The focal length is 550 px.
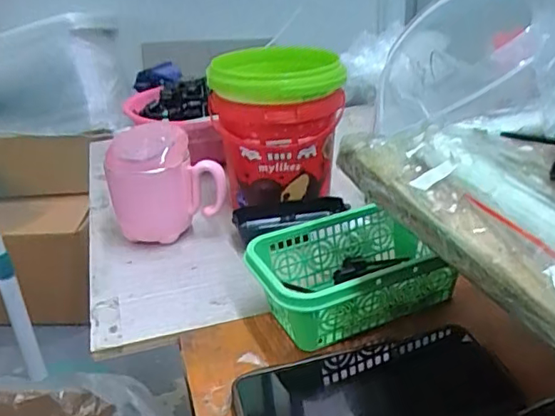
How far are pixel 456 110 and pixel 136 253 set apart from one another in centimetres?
31.3

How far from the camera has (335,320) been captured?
14.96 inches

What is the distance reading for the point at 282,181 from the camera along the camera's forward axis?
543 millimetres

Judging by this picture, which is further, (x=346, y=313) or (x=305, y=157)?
(x=305, y=157)

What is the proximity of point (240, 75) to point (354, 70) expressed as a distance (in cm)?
39.8

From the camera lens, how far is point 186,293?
1.527 ft

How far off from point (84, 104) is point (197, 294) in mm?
1177

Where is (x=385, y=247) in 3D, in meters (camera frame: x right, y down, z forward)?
(0.092, 0.034, 0.471)

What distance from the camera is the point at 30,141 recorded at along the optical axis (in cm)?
141.5

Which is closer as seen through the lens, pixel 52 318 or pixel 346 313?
pixel 346 313

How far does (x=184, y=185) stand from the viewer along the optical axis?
507 mm

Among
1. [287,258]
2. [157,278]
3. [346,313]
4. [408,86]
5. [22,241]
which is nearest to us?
[346,313]

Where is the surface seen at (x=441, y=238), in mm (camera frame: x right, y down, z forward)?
(79, 15, 266)

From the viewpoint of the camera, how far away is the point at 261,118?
1.650 ft

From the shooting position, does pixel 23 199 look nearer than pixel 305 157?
No

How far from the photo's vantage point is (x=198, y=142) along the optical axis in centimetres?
64.8

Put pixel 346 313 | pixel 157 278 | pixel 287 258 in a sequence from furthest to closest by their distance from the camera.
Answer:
1. pixel 157 278
2. pixel 287 258
3. pixel 346 313

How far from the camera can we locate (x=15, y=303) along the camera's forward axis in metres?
1.149

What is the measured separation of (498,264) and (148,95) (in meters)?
0.619

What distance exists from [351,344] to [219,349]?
3.71 inches

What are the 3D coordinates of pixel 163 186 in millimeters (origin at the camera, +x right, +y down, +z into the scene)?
(-104, -19, 507)

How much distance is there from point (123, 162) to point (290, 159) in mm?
154

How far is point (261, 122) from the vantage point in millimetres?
503
